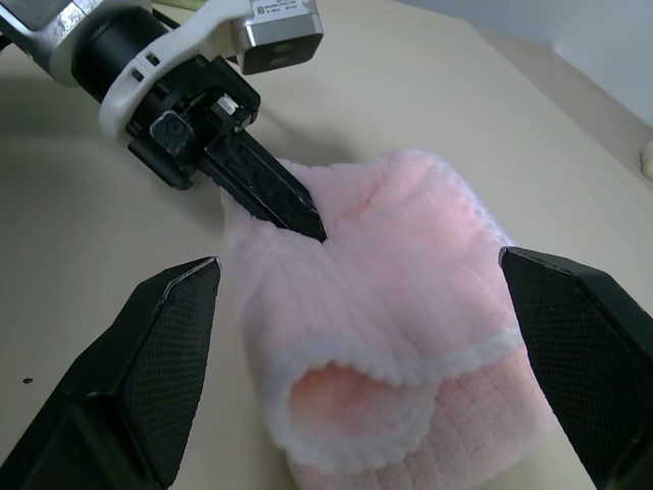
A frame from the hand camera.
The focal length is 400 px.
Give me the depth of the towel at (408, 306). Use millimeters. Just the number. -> 156
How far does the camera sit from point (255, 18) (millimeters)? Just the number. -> 168
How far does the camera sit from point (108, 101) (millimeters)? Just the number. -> 157
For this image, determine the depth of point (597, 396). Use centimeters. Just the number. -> 6.8
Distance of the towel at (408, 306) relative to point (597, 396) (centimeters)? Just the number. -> 9.0
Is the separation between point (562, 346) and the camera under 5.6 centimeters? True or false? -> false
